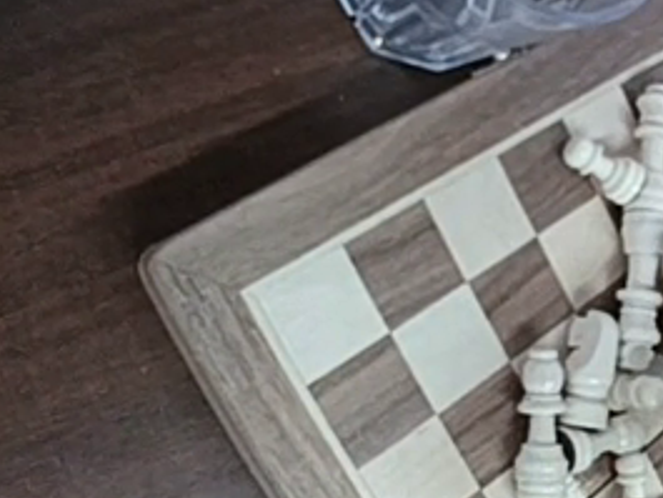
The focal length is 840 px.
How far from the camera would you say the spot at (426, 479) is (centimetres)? Roughly 25.4 cm
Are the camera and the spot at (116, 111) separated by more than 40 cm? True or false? False
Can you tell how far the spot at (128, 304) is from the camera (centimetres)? Roughly 25.2 cm
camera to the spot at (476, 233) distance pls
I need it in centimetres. Roughly 26.5 cm
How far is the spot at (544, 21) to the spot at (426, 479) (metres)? Roughly 0.141 m
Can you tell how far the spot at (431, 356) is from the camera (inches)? Roughly 10.1 in
